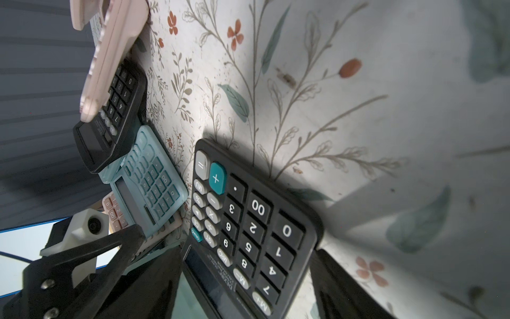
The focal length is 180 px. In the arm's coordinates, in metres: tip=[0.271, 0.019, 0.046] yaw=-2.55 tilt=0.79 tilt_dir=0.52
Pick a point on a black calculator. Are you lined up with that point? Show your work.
Black calculator: at (249, 229)
Where the gripper would land, going straight down: (276, 231)
Error right in the picture ≈ -0.020 m
Error up in the picture ≈ -0.010 m
Picture right, in the arm's axes = (cos(yaw), sin(yaw)) = (cos(-2.55), sin(-2.55)) = (-0.830, -0.558)
Picture up, in the arm's axes = (-sin(yaw), cos(yaw)) = (0.558, -0.830)
Move = error right × picture right + error up × picture up = -0.020 × (-0.830, -0.558) + (-0.010) × (0.558, -0.830) = (0.011, 0.019) m
Target = tip + move = (0.271, 0.019) + (0.011, 0.019) = (0.282, 0.038) m
Length of the move = √(0.011² + 0.019²) = 0.022 m
Lined up (within 0.02 m)? 0.022 ≥ 0.02, so no
